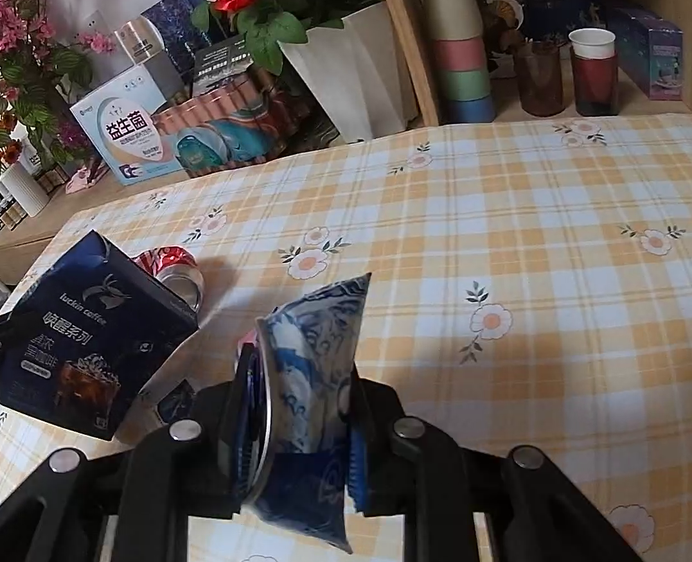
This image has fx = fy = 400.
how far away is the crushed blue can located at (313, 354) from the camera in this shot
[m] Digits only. 0.089
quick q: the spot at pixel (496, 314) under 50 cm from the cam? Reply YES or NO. YES
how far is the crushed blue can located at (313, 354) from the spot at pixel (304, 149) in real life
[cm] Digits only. 55.8
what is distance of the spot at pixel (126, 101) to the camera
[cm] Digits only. 62.2
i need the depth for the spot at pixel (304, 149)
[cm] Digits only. 59.8
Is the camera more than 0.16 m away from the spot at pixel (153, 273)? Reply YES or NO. YES
